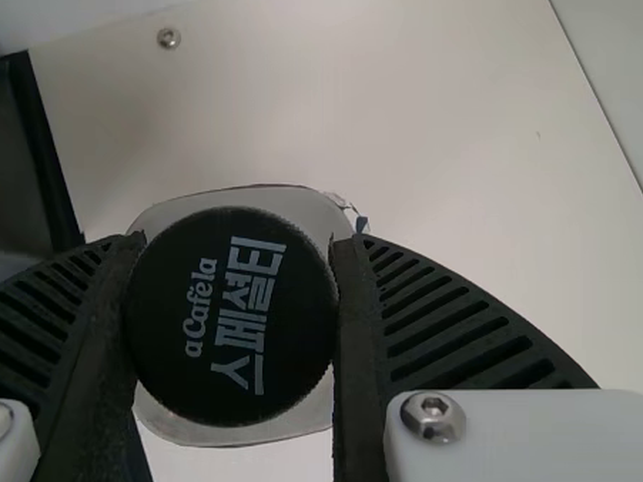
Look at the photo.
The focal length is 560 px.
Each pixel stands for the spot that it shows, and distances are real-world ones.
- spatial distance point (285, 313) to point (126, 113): 24.5cm.
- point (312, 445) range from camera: 27.9cm.
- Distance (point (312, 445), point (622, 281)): 18.3cm.
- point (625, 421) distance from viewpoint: 6.6cm.
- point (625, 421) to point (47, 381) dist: 7.2cm.
